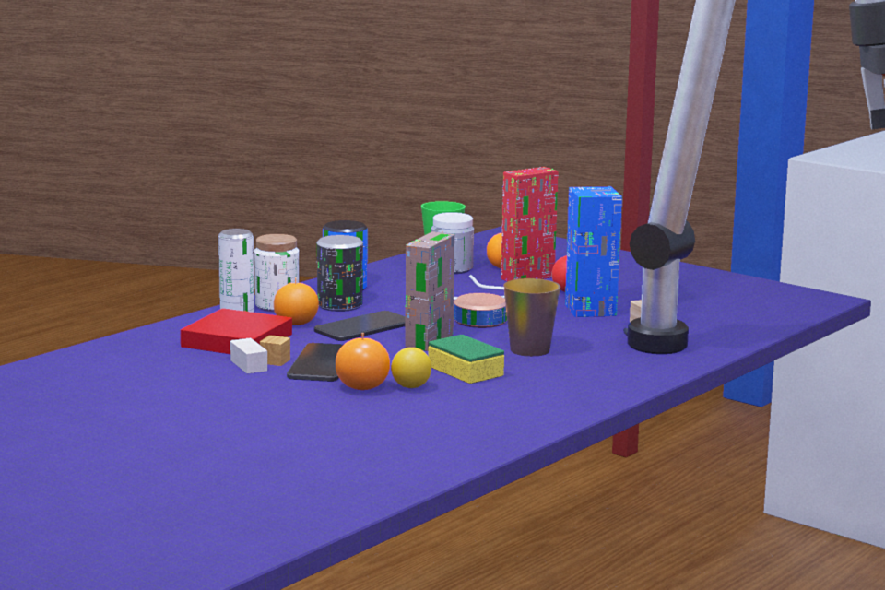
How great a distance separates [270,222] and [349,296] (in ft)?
11.564

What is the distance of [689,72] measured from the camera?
2438mm

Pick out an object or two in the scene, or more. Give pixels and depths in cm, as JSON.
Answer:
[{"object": "block", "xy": [277, 349], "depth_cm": 247.3}]

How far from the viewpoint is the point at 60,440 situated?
2175 millimetres

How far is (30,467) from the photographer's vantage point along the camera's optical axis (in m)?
2.083

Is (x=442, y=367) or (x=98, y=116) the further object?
(x=98, y=116)

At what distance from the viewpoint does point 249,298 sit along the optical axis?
8.885 feet

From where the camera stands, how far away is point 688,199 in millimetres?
2511

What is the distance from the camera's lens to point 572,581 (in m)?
3.797

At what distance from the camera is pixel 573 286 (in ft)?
8.984

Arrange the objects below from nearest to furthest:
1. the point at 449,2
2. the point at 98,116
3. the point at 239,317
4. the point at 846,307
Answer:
1. the point at 239,317
2. the point at 846,307
3. the point at 449,2
4. the point at 98,116

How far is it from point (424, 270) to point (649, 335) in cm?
34.9

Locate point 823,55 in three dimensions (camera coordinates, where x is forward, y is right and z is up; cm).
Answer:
(563.7, 125.3, 78.7)

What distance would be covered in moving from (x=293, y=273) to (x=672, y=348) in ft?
2.031

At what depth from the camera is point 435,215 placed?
3033 mm

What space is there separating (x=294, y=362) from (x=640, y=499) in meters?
1.968

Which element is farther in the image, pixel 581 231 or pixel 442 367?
pixel 581 231

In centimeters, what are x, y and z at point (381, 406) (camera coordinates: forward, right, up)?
(231.7, -8.3, -15.0)
